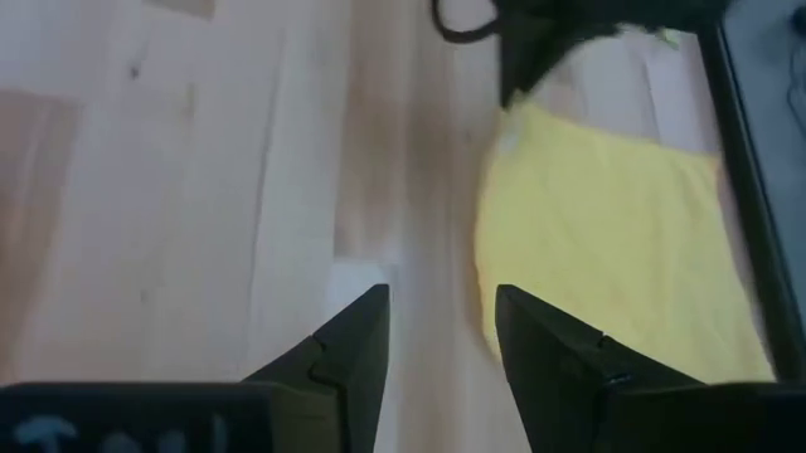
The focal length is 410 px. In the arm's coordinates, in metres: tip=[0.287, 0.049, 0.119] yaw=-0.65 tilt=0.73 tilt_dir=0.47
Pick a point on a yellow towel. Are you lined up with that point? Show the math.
Yellow towel: pixel (600, 228)
Going straight down, the gripper lands at: (335, 324)
Gap right in the image ≈ 0.213 m
Gap up in the image ≈ 0.080 m
Image right, in the arm's axes = (cos(yaw), sin(yaw)) = (cos(-0.65), sin(-0.65)) = (0.796, -0.605)
Image up, in the arm's axes = (-sin(yaw), cos(yaw)) = (0.605, 0.796)
Move = gap right · image right + gap up · image up = 0.213 · (0.796, -0.605) + 0.080 · (0.605, 0.796) = (0.218, -0.065) m
Goal = tip + move = (0.287, 0.049) + (0.218, -0.065) = (0.505, -0.016) m
Length of the move = √(0.218² + (-0.065)²) = 0.227 m
Lined up (within 0.02 m)? 0.227 ≥ 0.02, so no
